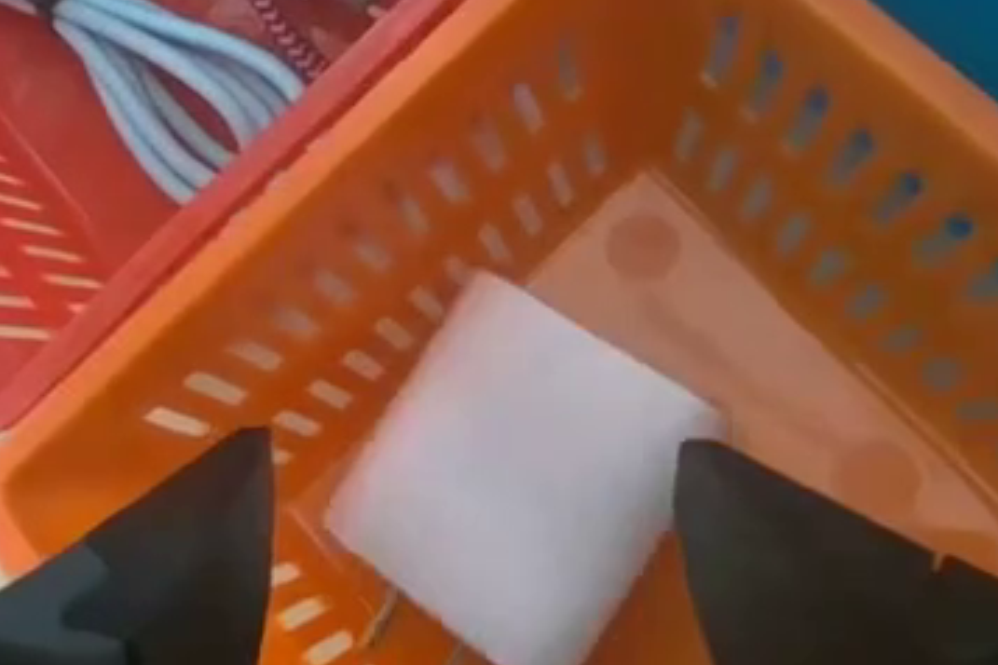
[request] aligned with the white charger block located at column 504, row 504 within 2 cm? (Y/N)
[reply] Y
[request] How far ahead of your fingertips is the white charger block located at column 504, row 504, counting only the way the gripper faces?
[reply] approx. 11 mm
